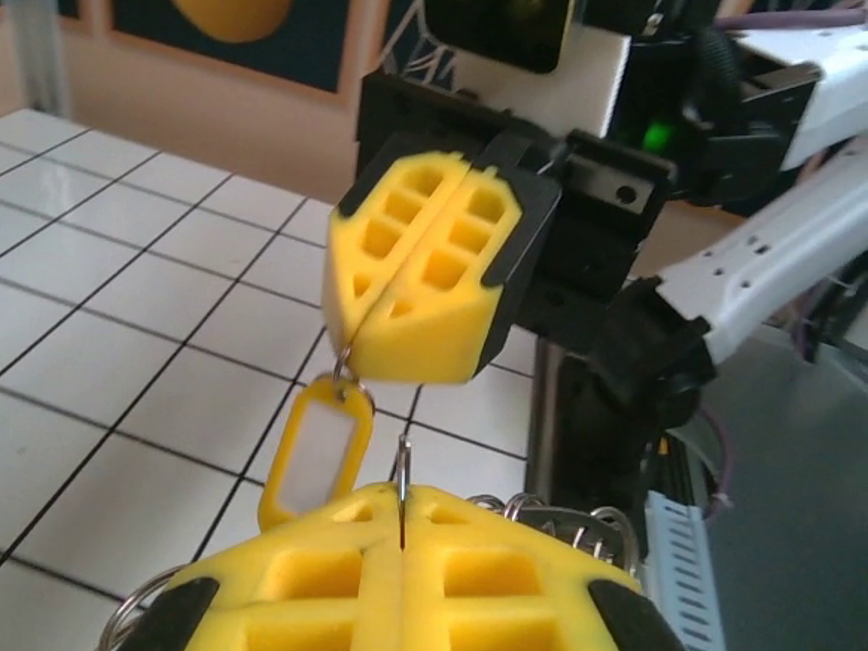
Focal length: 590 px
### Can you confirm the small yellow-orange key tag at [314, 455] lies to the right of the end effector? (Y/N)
N

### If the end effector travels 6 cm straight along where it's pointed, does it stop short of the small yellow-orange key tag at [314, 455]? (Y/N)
N

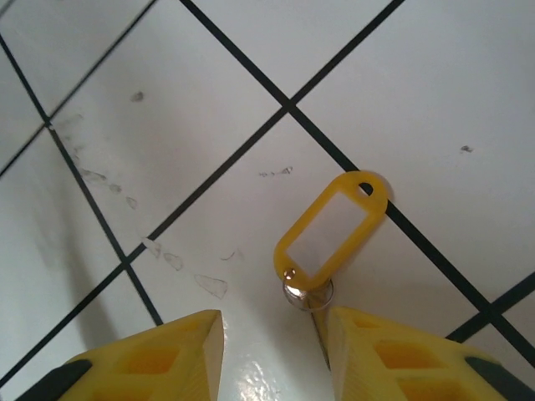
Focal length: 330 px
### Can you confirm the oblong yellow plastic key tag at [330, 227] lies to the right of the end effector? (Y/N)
Y

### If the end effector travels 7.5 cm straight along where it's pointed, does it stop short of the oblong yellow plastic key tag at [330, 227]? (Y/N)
N

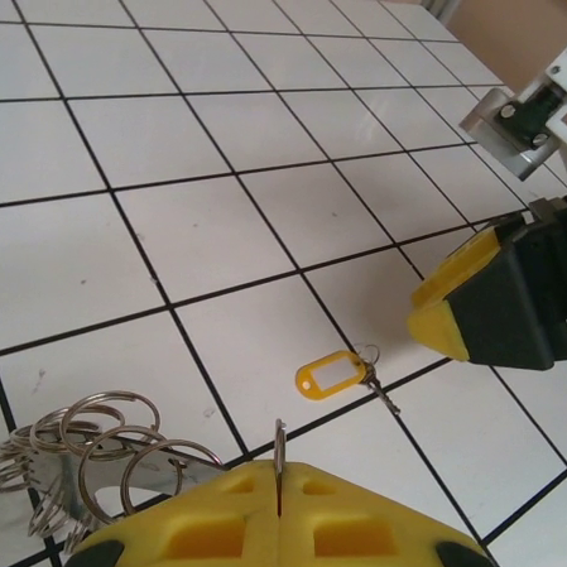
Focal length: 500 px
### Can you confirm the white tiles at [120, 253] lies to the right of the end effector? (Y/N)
N

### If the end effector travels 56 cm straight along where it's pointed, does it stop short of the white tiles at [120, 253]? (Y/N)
N

